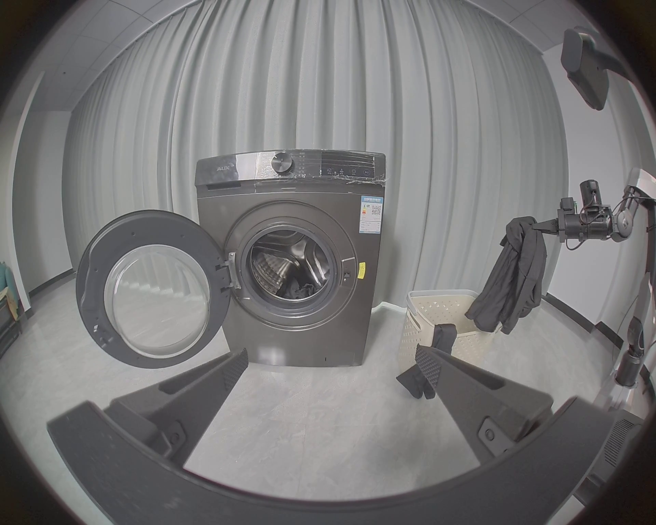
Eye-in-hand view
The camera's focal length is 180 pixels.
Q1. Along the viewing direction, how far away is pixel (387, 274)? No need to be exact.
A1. Maybe 46 in.

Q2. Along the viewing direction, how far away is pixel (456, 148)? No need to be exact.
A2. Maybe 33 in.

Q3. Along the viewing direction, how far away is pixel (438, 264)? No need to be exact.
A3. Maybe 41 in.

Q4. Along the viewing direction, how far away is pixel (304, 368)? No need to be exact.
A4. Maybe 28 in.

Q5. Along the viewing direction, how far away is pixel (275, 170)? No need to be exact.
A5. Maybe 17 in.

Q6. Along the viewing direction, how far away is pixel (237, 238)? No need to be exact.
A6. Maybe 21 in.

